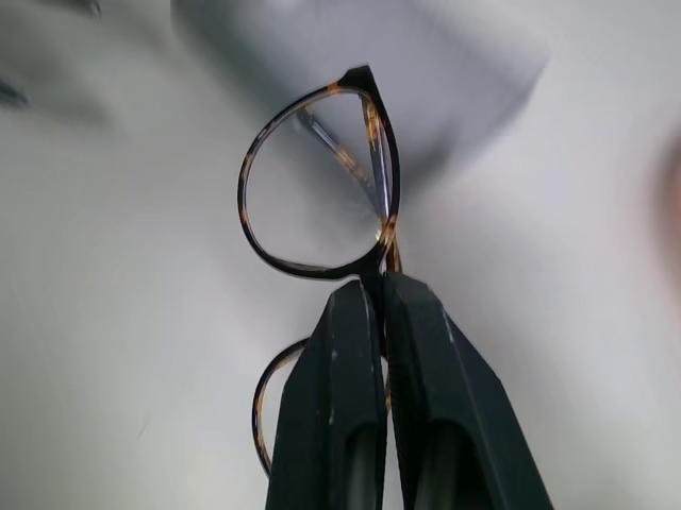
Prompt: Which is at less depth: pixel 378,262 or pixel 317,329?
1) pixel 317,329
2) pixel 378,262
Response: 1

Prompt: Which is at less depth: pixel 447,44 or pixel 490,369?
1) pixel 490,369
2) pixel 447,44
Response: 1

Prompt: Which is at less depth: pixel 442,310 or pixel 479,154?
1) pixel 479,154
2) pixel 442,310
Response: 2

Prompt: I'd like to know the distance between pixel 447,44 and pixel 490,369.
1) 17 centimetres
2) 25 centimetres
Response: 2

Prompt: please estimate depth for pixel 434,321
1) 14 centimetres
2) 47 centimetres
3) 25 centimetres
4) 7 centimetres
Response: 4

